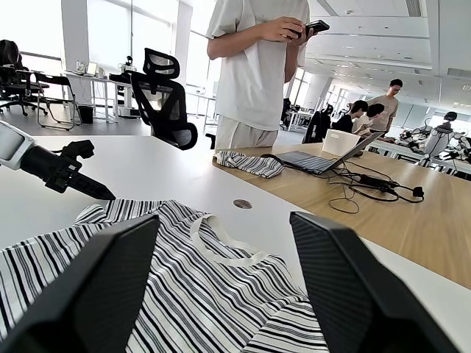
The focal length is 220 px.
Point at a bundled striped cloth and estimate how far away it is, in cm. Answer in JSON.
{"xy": [250, 164], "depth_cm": 72.9}
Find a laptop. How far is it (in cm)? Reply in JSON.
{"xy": [309, 161], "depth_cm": 91.0}
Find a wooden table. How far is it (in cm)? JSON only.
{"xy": [412, 221], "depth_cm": 56.7}
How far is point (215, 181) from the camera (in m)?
0.577
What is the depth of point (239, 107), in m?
0.957
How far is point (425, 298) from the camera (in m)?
0.318
